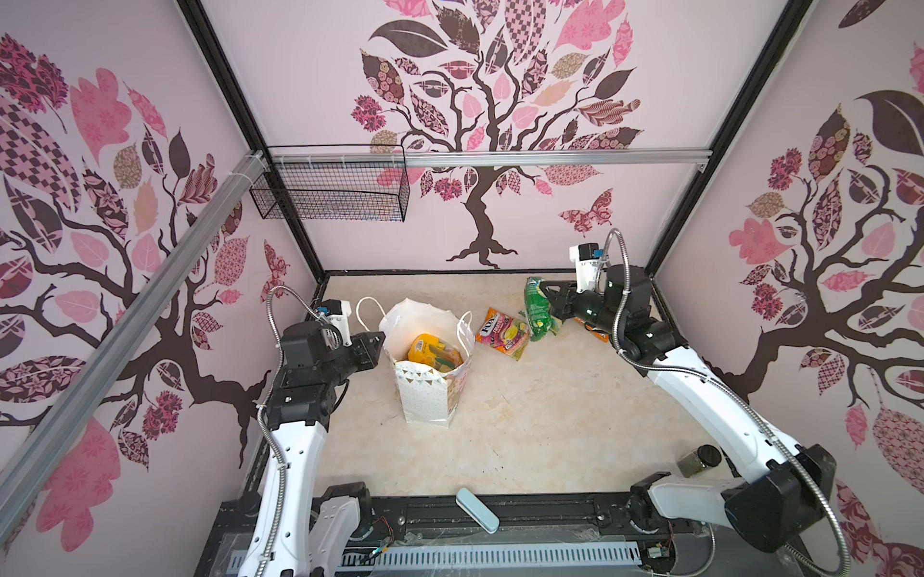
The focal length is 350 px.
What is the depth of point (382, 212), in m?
0.892
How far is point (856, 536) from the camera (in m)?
0.629
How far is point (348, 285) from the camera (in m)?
1.212
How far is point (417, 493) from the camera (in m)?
0.792
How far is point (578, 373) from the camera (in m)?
0.986
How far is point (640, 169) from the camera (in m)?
1.015
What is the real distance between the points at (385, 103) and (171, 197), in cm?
49.2
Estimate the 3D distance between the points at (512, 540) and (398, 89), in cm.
104.2
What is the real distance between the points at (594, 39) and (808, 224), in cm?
58.5
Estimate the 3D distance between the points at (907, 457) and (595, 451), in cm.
50.4
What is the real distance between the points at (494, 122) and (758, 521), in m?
0.912
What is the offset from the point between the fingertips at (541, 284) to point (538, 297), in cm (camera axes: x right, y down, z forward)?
-0.5, 2.9, -0.1
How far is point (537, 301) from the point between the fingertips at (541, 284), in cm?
3.8
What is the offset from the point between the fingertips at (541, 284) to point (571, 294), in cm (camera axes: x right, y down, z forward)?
3.6, 2.4, -9.8
